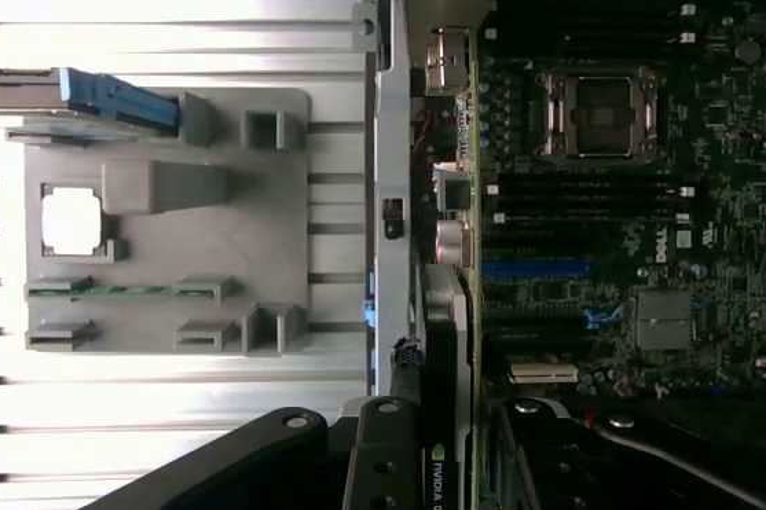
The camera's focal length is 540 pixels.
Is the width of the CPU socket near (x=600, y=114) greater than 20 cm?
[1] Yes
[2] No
2
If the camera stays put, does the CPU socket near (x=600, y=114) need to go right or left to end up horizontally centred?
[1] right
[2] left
2
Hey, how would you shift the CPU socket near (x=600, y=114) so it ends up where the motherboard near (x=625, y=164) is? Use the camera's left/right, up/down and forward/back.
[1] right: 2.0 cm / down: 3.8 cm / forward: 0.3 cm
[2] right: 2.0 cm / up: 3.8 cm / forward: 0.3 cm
1
